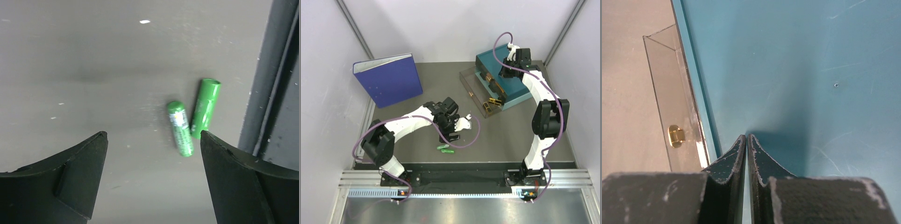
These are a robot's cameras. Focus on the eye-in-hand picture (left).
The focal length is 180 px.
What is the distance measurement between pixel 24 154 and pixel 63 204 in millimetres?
189

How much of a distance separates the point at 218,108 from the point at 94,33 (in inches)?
6.13

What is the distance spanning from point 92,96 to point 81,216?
126mm

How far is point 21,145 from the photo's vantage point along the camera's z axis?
220 millimetres

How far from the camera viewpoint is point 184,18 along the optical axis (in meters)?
0.168

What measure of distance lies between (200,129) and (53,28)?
0.178 m

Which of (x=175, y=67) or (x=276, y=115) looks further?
(x=276, y=115)

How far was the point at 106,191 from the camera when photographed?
26.5 cm

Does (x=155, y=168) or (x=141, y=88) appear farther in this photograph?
(x=155, y=168)

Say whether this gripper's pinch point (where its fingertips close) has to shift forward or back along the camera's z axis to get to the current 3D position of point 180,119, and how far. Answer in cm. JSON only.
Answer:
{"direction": "forward", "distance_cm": 4.7}

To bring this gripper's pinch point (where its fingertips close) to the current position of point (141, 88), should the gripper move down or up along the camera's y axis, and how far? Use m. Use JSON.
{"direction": "up", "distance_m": 0.044}

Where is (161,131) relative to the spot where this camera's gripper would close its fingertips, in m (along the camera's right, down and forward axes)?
(0.011, 0.004, 0.073)

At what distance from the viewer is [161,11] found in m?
0.164

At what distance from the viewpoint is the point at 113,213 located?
28.7cm

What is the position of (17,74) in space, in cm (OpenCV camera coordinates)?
(-13.5, -3.8, 18.1)

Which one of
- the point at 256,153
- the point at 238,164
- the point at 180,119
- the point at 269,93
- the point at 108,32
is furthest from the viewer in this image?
the point at 256,153

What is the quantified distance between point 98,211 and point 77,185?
0.229 meters

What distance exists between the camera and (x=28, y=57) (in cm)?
17.4

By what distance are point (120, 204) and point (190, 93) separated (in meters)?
0.202

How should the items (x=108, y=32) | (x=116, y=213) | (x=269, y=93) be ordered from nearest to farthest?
(x=108, y=32) → (x=269, y=93) → (x=116, y=213)

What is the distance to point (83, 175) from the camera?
0.332 feet

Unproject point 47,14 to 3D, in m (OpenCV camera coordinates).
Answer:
(-0.092, -0.086, 0.159)

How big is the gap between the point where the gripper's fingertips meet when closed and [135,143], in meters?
0.084

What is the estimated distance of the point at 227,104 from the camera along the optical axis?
0.695ft

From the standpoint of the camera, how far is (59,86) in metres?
0.190

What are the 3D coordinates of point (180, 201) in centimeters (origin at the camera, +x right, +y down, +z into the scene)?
(4.4, 14.0, 28.4)
